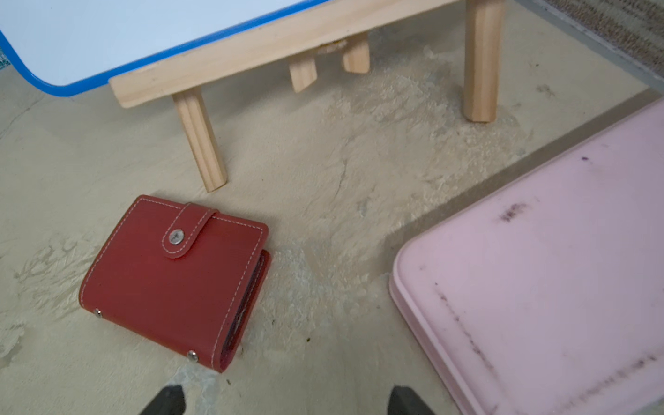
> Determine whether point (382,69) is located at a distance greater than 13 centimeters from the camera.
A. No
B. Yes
B.
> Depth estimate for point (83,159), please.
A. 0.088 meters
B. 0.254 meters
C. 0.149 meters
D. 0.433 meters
B.
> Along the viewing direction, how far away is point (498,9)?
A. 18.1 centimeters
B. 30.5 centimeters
A.
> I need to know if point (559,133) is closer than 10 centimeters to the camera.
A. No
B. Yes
A.
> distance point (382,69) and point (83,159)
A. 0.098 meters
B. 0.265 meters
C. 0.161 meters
B.
